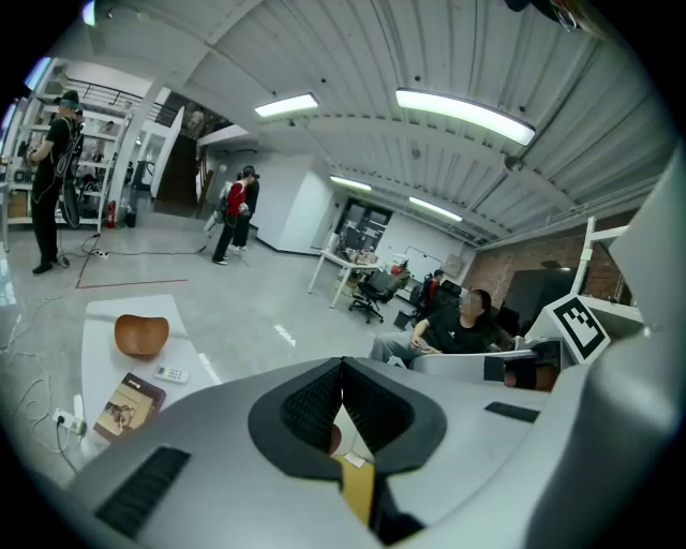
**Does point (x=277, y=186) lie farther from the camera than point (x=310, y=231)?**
No.

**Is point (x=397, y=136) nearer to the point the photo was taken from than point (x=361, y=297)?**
Yes.

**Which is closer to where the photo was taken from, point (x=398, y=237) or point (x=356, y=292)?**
Point (x=356, y=292).

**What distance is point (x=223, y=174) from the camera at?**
Roughly 14.8 feet.

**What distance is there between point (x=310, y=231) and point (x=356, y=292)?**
Roughly 8.7 feet.

